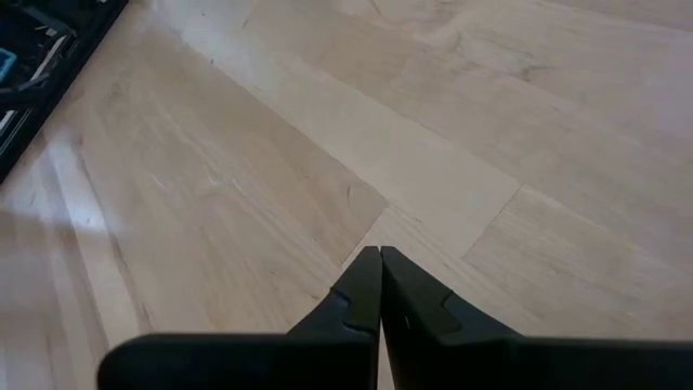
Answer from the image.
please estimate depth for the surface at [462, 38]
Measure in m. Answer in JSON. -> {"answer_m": 0.214}
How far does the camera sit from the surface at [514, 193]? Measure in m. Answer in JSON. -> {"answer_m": 0.172}
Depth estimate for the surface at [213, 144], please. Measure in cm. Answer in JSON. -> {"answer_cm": 30.4}
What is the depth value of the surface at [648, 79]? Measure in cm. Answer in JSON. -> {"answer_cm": 15.9}
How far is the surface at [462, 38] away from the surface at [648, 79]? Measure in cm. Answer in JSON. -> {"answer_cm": 9.7}
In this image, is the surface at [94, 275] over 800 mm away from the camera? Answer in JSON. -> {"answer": false}
